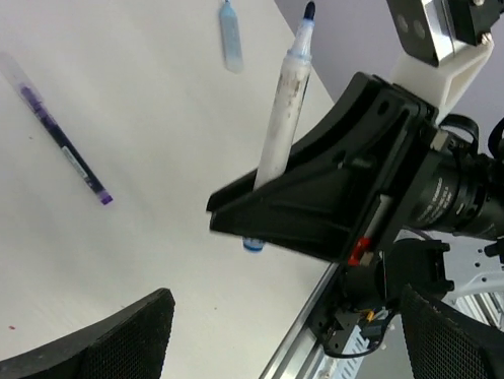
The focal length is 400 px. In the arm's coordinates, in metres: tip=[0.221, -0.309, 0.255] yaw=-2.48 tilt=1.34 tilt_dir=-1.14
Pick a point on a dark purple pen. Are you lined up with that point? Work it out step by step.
Dark purple pen: at (4, 61)
Where the gripper would land if lowered vertically: (79, 349)
Error right in the picture: about -0.099 m
Error up in the picture: about 0.221 m
Picture right, in the arm's axes = (cos(yaw), sin(yaw)) = (cos(-2.48), sin(-2.48)) = (-0.789, -0.614)
Picture up, in the arm's axes = (-sin(yaw), cos(yaw)) = (0.614, -0.789)
Move = error right * picture right + error up * picture up = -0.099 * (-0.789, -0.614) + 0.221 * (0.614, -0.789) = (0.214, -0.114) m
New position = tip + move = (0.221, -0.309) + (0.214, -0.114) = (0.435, -0.423) m
Length of the move = sqrt(0.214^2 + (-0.114)^2) = 0.242 m
Lined up (within 0.02 m)? 0.242 >= 0.02, so no
